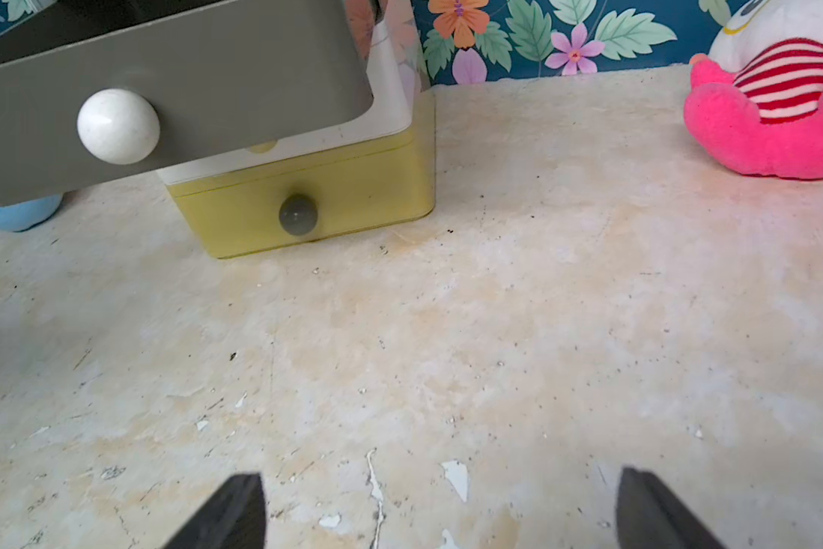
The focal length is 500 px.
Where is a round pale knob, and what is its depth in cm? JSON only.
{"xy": [115, 114], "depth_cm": 20.2}
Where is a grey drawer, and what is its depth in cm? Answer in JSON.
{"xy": [220, 16], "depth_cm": 19.6}
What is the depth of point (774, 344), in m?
0.255
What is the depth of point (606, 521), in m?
0.213
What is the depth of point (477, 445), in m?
0.252
